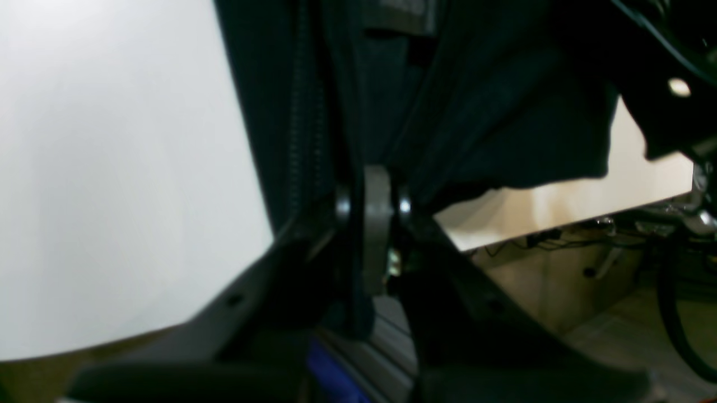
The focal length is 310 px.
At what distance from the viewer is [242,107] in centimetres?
16.8

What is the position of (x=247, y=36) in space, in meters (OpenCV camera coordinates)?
(-0.061, -0.089, 0.159)

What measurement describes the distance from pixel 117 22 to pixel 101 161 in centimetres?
6.5

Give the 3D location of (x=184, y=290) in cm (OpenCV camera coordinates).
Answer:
(-10.1, 4.8, 17.0)

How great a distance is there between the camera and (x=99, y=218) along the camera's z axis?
0.488 feet

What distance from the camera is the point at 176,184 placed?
16.2cm

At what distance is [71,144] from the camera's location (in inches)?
5.46

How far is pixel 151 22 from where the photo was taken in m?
0.144

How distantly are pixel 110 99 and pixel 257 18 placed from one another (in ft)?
0.267

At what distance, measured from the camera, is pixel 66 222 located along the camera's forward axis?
0.143 meters

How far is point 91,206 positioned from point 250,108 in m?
0.091

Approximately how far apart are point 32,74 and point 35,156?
0.035 metres

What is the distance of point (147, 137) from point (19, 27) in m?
0.061

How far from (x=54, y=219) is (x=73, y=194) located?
0.014 meters

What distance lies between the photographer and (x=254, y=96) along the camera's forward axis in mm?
167

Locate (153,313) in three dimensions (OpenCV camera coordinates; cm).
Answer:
(-11.5, 6.0, 16.5)

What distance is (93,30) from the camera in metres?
0.134

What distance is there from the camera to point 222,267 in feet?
0.582
